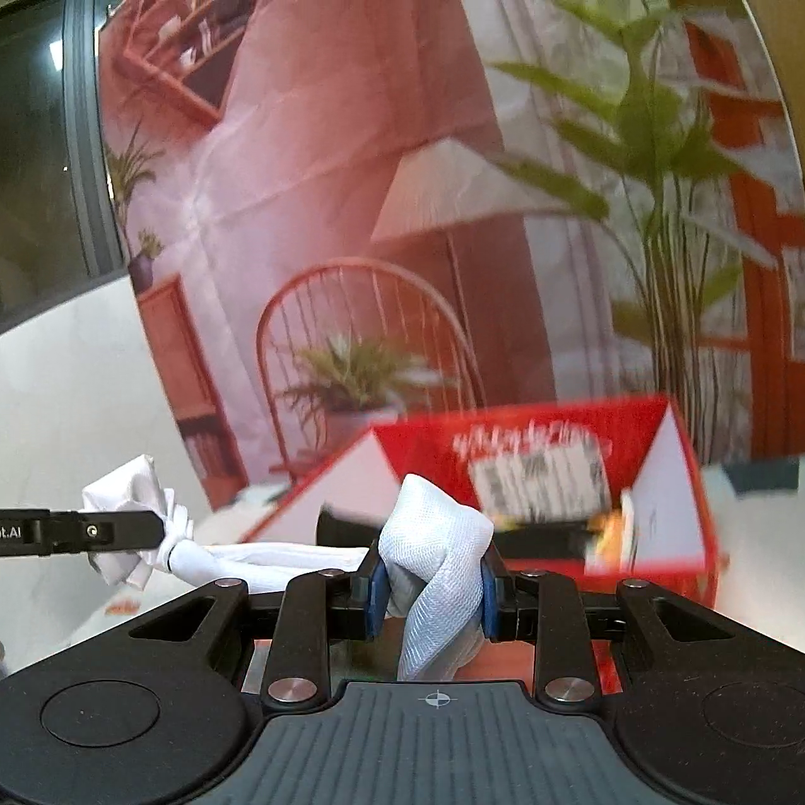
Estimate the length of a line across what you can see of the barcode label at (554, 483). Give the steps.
Actual size ≈ 13.1 cm
Endpoints: (477, 496), (606, 475)
Size in pixels = √((606 − 477)² + (496 − 475)²) = 131 px
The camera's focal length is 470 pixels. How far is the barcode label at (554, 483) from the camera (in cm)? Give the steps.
Depth = focal length × actual size / size in pixels = 470 × 13.1 / 131 = 47.0 cm
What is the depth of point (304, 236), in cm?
68.4
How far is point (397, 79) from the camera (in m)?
0.520
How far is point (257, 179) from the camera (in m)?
0.665
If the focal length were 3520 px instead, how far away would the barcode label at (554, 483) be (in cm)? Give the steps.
Depth = focal length × actual size / size in pixels = 3520 × 13.1 / 131 = 352.0 cm
